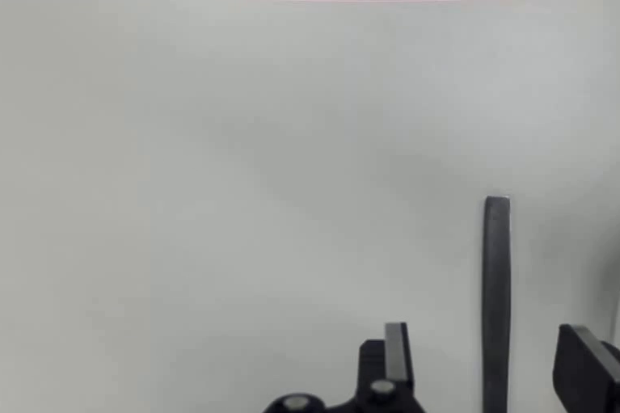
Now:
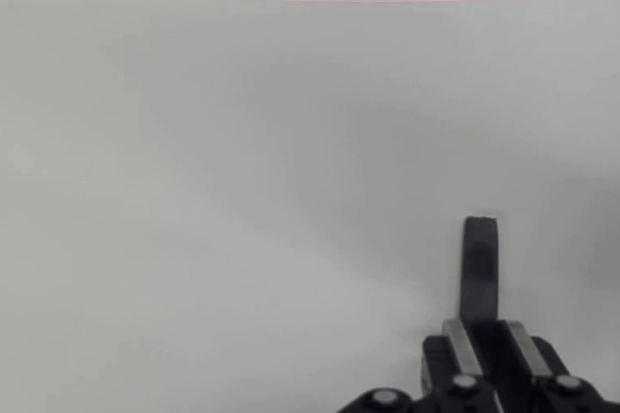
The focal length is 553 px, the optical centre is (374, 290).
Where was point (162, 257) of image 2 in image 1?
[241, 201]
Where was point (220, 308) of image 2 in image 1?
[281, 240]
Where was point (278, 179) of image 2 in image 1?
[331, 150]
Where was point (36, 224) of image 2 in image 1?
[150, 173]
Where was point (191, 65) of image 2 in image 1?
[275, 71]
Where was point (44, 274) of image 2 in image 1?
[151, 209]
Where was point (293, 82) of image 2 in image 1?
[346, 85]
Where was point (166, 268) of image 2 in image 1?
[243, 209]
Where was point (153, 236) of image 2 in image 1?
[236, 186]
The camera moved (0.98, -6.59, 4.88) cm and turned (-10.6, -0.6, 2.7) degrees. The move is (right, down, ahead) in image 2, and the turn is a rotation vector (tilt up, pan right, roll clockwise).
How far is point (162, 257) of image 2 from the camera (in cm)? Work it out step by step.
Match in image 1: (241, 201)
Lens distortion: small
Without the rotation = (241, 201) rotated by (10.6, 0.6, -2.7) degrees = (234, 99)
Disparity in y = 99 - 257 = -158 px
Pixels from centre = 99 - 290 = -191 px
Depth = (focal length * move down - pixels from centre * move ahead) / disparity = (553 * (-6.59) - (-191) * 4.88) / (-158) = (-3644.27 - (-932.08)) / (-158) = -2712.19 / (-158) = 17.2 cm
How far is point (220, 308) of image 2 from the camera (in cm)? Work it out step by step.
Match in image 1: (281, 240)
Lens distortion: small
Without the rotation = (281, 240) rotated by (10.6, 0.6, -2.7) degrees = (279, 139)
Disparity in y = 139 - 308 = -169 px
Pixels from centre = 139 - 290 = -151 px
Depth = (focal length * move down - pixels from centre * move ahead) / disparity = (553 * (-6.59) - (-151) * 4.88) / (-169) = (-3644.27 - (-736.88)) / (-169) = -2907.39 / (-169) = 17.2 cm
